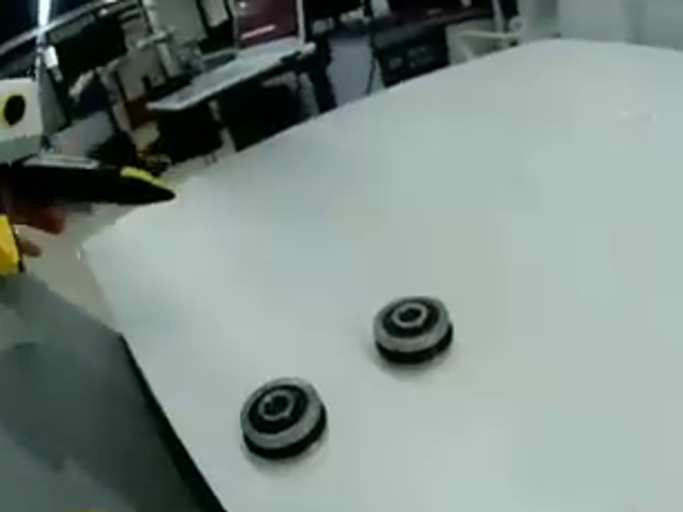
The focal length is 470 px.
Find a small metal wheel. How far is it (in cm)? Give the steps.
Position in the image: (283, 415)
Edge pixels: (251, 450), (313, 388)
Size in pixels = sqrt((313 - 251)^2 + (450 - 388)^2) = 88 px
Real size ≈ 4.3 cm
Depth = focal length * real size / size in pixels = 470 * 4.3 / 88 = 23.0 cm
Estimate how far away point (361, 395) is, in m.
0.242
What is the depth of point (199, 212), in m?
0.498
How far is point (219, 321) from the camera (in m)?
0.322
